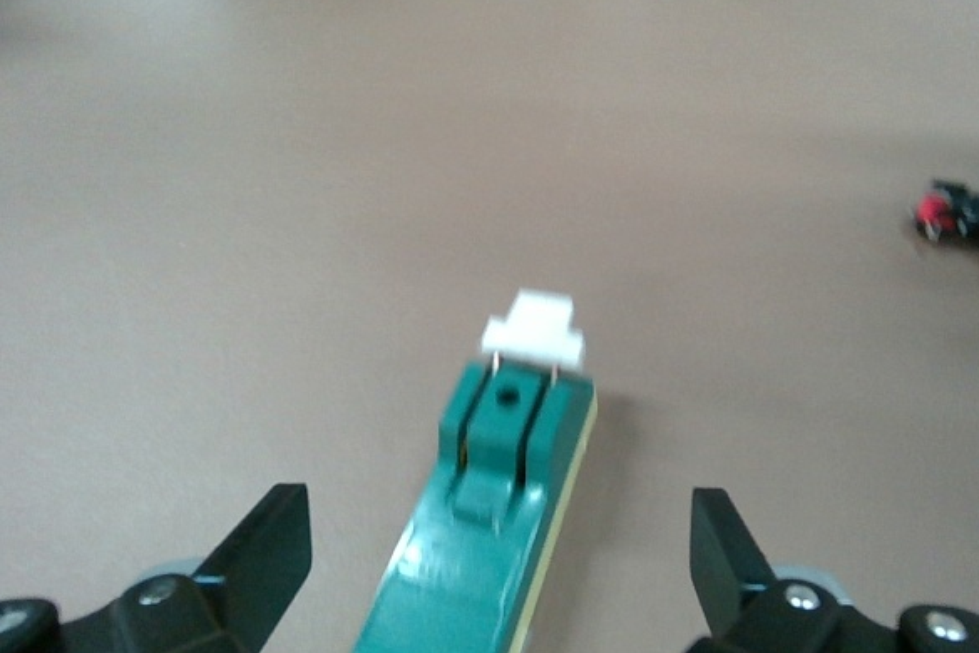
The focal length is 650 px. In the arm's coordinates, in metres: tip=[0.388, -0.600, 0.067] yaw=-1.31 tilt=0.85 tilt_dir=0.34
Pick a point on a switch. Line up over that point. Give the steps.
Switch: pixel (486, 550)
Going straight down, the gripper lands at: (522, 584)
Gap right in the picture ≈ -0.012 m
Gap up in the picture ≈ 0.010 m
Picture right, in the arm's axes = (cos(yaw), sin(yaw)) = (cos(-1.31), sin(-1.31)) = (0.258, -0.966)
Picture up, in the arm's axes = (-sin(yaw), cos(yaw)) = (0.966, 0.258)
Move = gap right × picture right + gap up × picture up = -0.012 × (0.258, -0.966) + 0.010 × (0.966, 0.258) = (0.007, 0.014) m
New position = tip + move = (0.388, -0.600) + (0.007, 0.014) = (0.395, -0.586) m
Distance to move = √(0.007² + 0.014²) = 0.016 m
Lined up already (within 0.02 m)? 0.016 < 0.02, so yes
